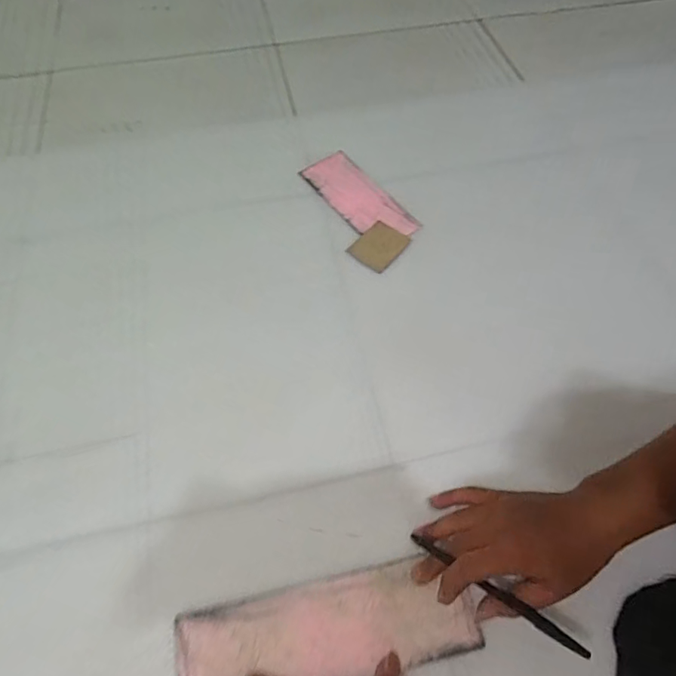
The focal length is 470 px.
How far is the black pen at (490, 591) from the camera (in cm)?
37.7
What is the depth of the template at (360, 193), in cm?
65.1
